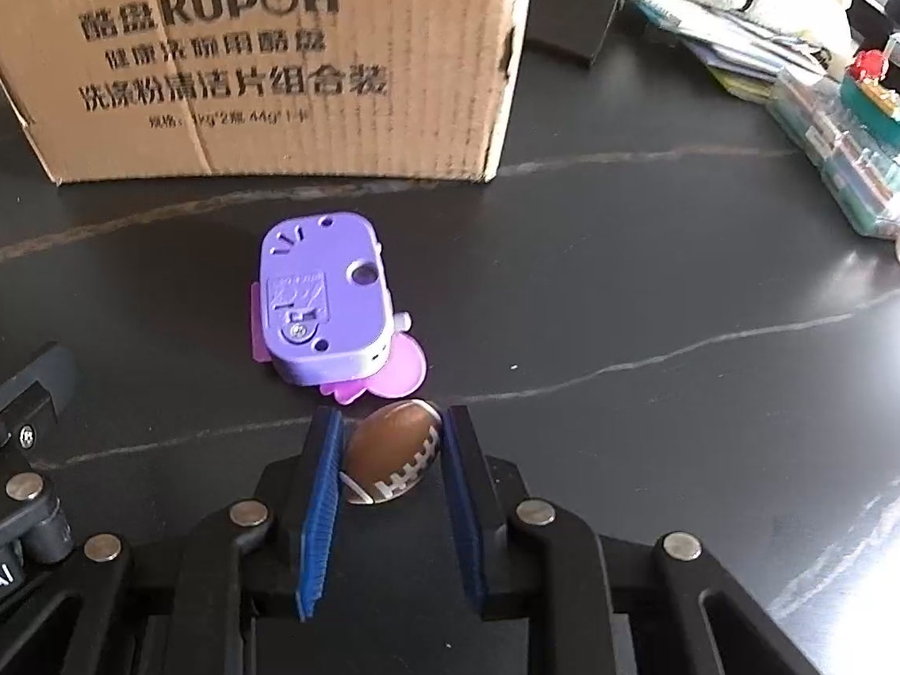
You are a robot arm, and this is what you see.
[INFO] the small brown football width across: 2 cm
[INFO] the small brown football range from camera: 11 cm
